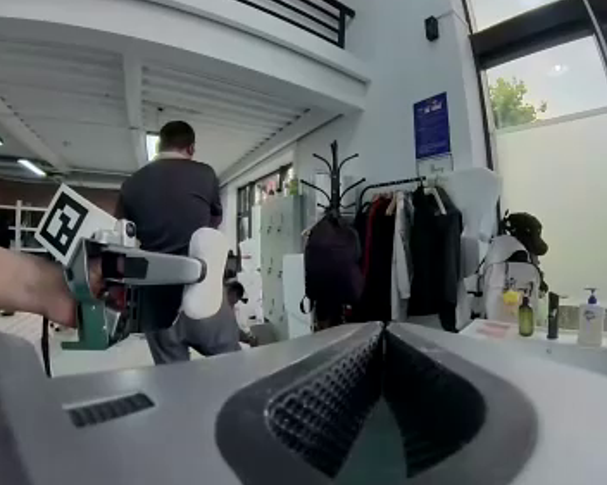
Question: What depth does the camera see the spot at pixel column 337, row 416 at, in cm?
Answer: 8.4 centimetres

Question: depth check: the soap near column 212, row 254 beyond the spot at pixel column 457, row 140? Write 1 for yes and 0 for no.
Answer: 0

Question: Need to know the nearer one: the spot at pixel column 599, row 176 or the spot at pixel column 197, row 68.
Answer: The spot at pixel column 599, row 176

